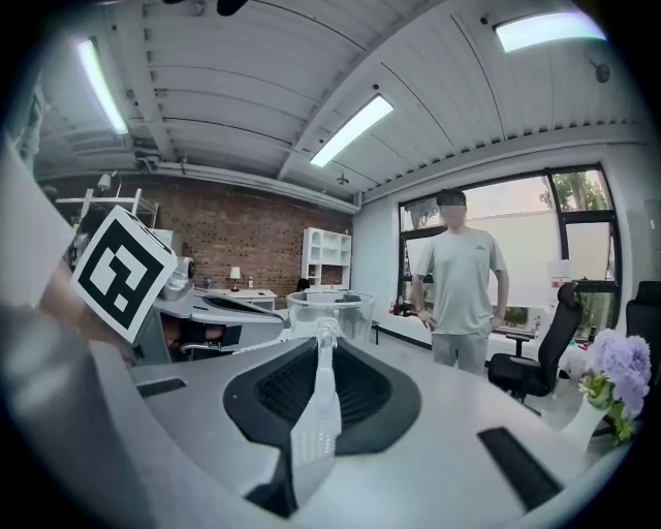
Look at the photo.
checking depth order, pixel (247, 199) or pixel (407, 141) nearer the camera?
Pixel (407, 141)
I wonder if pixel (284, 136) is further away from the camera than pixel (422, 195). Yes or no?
No
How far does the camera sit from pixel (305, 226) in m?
3.06 meters
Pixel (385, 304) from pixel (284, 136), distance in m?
3.16 meters
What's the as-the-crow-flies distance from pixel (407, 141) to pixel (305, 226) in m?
2.27 meters
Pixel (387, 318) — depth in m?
2.70 meters
